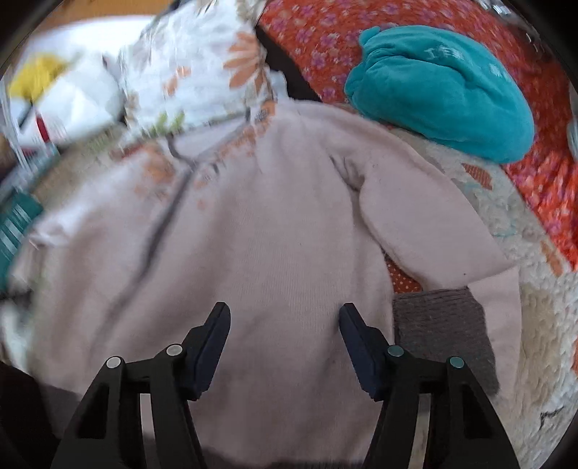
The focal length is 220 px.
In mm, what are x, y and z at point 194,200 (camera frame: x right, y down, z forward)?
(-100, -52, 226)

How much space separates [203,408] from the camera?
0.330ft

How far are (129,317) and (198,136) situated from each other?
35.5 cm

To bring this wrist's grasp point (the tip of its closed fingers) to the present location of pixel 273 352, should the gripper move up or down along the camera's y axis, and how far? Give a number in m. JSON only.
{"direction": "down", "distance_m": 0.025}

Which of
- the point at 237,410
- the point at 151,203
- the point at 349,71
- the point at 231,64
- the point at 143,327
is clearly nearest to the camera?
the point at 237,410

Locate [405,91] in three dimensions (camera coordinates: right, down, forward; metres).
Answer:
(0.167, -0.219, 0.219)

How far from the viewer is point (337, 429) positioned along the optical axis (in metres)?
0.089

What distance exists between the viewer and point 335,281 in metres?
0.142

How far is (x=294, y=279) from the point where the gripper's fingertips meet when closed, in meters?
0.024

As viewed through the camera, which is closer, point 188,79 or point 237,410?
point 237,410

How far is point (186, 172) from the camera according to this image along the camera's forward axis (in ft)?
0.920

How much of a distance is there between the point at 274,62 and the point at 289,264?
18.08 inches

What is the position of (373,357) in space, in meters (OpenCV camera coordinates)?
(0.034, 0.043, 0.075)

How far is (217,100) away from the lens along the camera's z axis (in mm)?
351

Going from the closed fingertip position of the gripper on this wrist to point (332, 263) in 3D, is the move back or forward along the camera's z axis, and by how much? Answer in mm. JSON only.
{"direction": "forward", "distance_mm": 21}

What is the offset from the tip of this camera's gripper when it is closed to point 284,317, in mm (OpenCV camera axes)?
(-2, 7, 3)

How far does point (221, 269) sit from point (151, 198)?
188 millimetres

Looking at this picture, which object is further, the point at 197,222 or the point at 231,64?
the point at 231,64

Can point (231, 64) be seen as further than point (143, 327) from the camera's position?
Yes

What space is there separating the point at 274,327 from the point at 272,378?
1.25 inches

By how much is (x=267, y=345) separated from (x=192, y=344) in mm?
54

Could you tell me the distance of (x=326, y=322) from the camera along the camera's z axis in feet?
0.413

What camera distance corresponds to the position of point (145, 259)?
0.594 feet

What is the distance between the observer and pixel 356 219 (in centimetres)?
17.3

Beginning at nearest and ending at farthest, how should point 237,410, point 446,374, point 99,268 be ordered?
point 446,374 < point 237,410 < point 99,268

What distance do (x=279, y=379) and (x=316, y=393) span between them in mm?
23

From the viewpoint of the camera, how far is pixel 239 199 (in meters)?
0.211
